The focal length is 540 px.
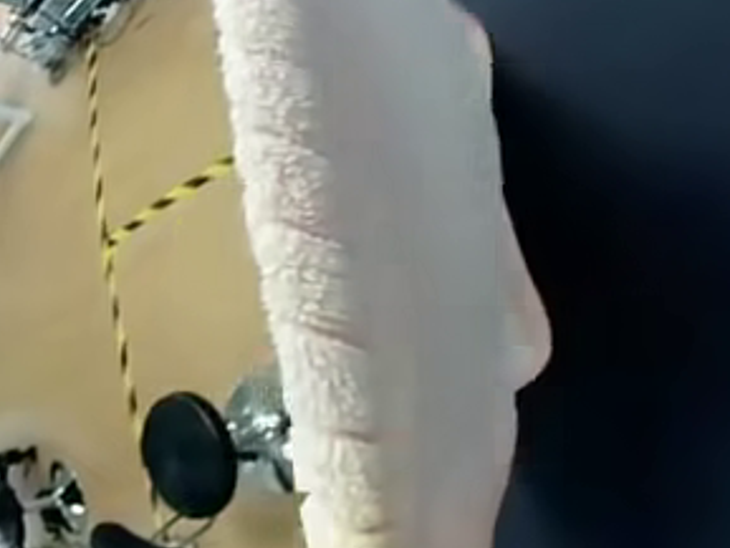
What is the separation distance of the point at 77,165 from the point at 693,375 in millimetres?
2211

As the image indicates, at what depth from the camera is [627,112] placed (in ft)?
1.278

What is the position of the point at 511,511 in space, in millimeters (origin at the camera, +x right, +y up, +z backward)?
(125, -196, -406)

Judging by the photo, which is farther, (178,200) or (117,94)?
(117,94)

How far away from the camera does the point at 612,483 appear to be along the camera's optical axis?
371 mm

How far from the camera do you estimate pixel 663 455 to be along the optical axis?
0.355 metres

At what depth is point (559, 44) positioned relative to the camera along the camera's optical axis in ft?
1.374

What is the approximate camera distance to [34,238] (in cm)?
209.4

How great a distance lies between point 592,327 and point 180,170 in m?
1.512

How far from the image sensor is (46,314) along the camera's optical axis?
2.011 meters

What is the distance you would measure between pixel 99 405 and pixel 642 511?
1.917 meters

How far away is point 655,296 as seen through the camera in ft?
1.220

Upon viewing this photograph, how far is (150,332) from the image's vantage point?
5.468 ft

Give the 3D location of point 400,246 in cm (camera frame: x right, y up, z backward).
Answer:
(0.9, 0.7, -13.9)

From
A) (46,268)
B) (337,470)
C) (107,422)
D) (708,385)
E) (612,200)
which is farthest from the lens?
(46,268)

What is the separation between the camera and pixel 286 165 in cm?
12.3

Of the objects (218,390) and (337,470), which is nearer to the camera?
(337,470)

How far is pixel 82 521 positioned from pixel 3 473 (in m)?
0.498

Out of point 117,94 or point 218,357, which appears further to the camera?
point 117,94

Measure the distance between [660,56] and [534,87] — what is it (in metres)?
0.117

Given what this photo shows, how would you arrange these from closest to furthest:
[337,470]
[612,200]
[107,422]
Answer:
1. [337,470]
2. [612,200]
3. [107,422]

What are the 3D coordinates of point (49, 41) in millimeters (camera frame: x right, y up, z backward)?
(-1418, 1142, -1998)

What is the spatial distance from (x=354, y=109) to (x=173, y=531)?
71.37 inches
